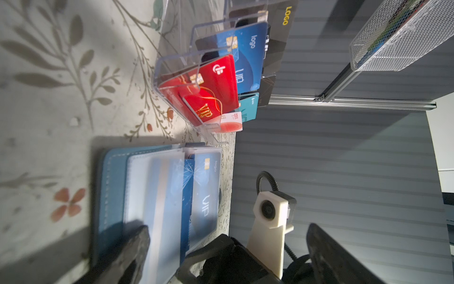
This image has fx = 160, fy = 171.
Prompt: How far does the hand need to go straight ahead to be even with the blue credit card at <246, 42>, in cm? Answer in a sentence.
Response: The remaining forward travel before the fingers are even with the blue credit card at <246, 42> is 8.2 centimetres.

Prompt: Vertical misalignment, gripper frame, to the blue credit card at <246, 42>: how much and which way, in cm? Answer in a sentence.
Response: The gripper's vertical error to the blue credit card at <246, 42>, expressed in its own frame, is 9.7 centimetres up.

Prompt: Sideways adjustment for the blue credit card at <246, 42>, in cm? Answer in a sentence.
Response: The left-right offset of the blue credit card at <246, 42> with respect to the end effector is 1.7 centimetres to the right.

